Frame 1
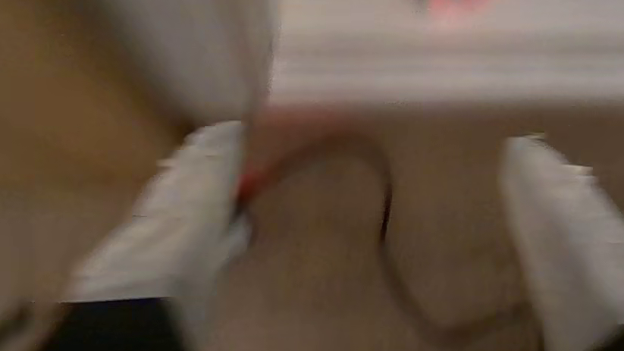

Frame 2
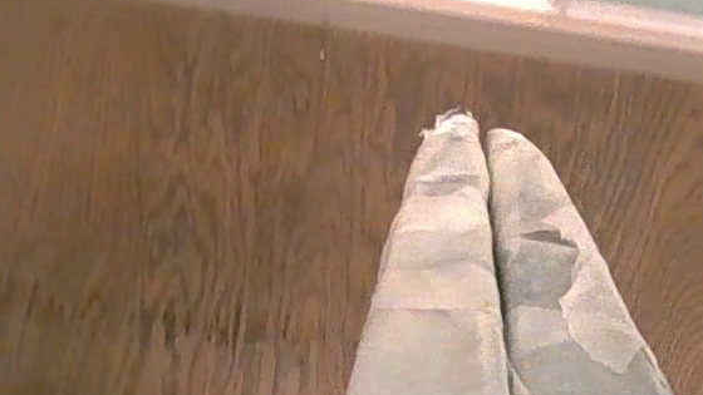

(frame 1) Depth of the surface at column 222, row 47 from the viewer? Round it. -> Around 0.57 m.
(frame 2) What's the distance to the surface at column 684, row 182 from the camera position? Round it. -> Around 0.65 m.
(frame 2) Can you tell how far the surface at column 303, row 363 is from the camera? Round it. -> Around 0.63 m.
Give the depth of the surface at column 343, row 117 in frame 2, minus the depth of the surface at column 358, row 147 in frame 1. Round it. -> -0.22 m.
